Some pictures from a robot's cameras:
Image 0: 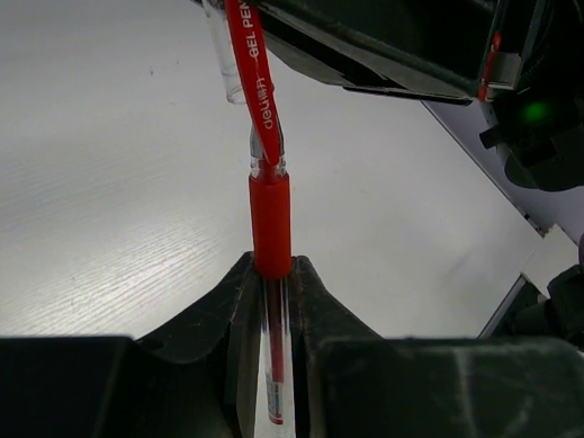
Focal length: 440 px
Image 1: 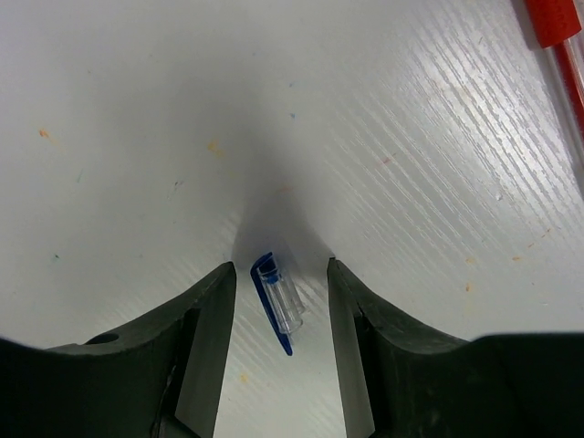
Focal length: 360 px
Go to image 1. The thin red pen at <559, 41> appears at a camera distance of 0.109 m.
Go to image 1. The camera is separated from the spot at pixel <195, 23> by 0.123 m.
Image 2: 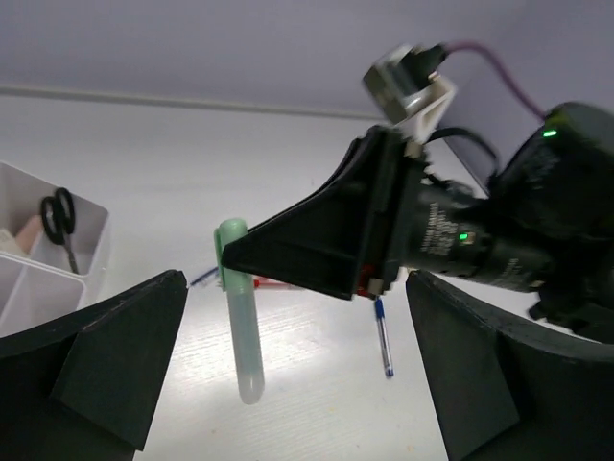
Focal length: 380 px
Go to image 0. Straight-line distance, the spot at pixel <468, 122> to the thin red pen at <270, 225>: 0.796 m.
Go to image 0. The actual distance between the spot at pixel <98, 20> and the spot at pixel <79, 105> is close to 0.147 m.
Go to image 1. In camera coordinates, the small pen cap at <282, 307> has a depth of 0.161 m.
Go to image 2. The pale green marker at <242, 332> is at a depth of 0.236 m.
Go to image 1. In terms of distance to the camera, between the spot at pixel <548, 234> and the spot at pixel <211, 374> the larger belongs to the spot at pixel <548, 234>.
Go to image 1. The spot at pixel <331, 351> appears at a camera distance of 0.167 m.
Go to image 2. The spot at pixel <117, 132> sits 0.583 m from the camera.
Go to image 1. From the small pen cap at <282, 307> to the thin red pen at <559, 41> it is 0.138 m.
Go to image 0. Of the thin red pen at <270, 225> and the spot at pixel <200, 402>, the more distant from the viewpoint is the thin red pen at <270, 225>.
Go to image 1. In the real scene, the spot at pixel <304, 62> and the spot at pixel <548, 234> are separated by 0.112 m, point to point.
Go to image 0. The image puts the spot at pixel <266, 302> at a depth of 0.130 m.
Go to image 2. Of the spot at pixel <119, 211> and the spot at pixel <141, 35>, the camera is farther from the spot at pixel <141, 35>.
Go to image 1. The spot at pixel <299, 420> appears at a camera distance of 0.185 m.
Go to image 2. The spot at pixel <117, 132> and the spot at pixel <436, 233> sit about 0.545 m from each other.
